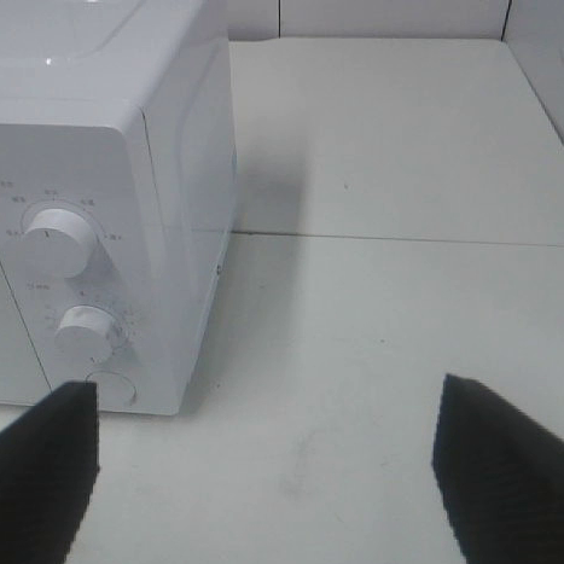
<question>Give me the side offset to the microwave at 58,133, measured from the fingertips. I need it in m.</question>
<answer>0.100 meters to the left</answer>
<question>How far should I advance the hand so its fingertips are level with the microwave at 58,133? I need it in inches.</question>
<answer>8.2 inches</answer>
